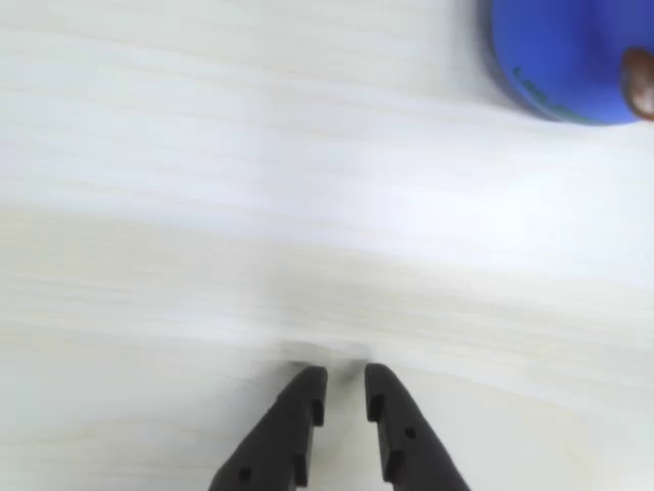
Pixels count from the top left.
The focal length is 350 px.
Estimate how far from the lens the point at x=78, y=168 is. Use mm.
Around 129 mm.
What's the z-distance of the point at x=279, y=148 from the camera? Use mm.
The point at x=279, y=148 sits about 130 mm away.
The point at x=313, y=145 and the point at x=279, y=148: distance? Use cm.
approx 1.2 cm
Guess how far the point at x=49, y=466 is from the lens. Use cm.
Roughly 13.2 cm.
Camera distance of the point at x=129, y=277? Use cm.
I'd say 13.1 cm.
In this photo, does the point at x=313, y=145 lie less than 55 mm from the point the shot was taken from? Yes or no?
no
